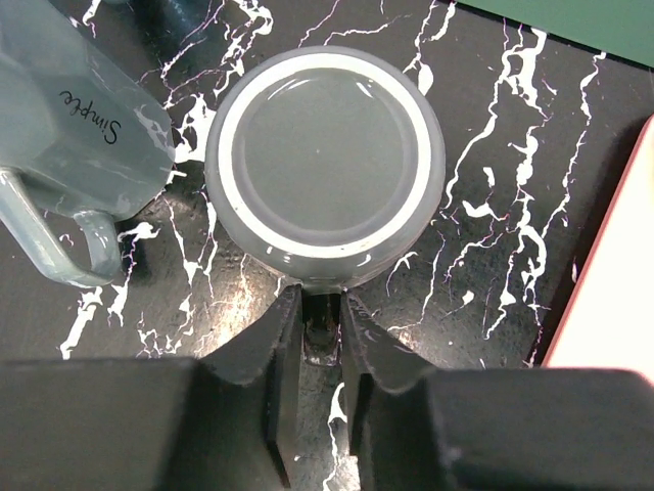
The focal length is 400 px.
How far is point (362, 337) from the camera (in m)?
0.105
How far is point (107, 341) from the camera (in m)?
0.211
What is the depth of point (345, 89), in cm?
13.5
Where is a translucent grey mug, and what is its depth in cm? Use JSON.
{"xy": [87, 143], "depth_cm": 15.5}
